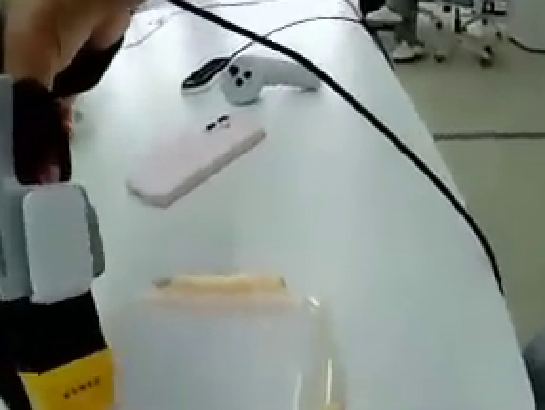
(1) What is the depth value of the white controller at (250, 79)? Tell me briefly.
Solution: Somewhere near 51.4 cm.
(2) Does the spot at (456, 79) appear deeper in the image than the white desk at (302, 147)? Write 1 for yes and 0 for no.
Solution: 1
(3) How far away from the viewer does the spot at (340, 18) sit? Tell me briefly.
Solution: It's about 84.9 cm away.
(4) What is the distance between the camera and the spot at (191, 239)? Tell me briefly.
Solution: That's 32.6 cm.
